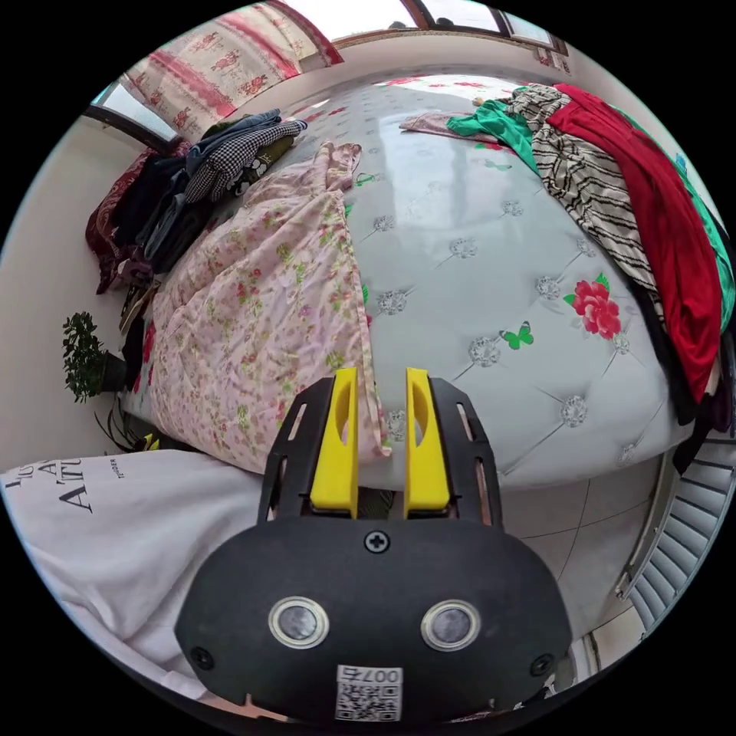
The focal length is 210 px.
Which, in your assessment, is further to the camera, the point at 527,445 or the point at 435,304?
the point at 435,304

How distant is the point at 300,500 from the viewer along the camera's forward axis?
59 mm

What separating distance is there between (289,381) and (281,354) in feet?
0.141

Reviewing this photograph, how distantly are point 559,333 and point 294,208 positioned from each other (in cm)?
51.6

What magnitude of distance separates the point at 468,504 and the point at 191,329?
2.035 feet

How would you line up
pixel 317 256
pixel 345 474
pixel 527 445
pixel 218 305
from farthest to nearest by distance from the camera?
pixel 218 305, pixel 317 256, pixel 527 445, pixel 345 474

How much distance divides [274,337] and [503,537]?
33.4 centimetres

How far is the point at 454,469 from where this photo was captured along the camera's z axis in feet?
0.215

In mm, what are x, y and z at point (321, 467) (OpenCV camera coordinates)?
(-16, 31, 69)

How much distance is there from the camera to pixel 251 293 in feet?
1.138

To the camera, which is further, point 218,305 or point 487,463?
point 218,305

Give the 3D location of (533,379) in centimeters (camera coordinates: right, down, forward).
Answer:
(17.2, 0.4, 18.5)

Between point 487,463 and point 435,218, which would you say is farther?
point 435,218

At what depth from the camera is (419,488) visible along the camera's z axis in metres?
0.062

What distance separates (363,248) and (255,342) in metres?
0.221

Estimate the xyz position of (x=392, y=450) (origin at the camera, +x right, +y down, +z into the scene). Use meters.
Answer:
(0.026, 0.080, 0.223)

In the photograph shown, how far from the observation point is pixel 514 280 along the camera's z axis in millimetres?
205

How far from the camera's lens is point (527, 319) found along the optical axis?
196mm

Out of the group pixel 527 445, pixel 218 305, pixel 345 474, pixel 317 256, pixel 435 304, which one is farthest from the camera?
pixel 218 305

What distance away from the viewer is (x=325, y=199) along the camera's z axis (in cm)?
32.2

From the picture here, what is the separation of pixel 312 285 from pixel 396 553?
1.051ft

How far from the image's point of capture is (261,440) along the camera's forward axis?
282 millimetres

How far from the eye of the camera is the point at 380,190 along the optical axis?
0.290 meters
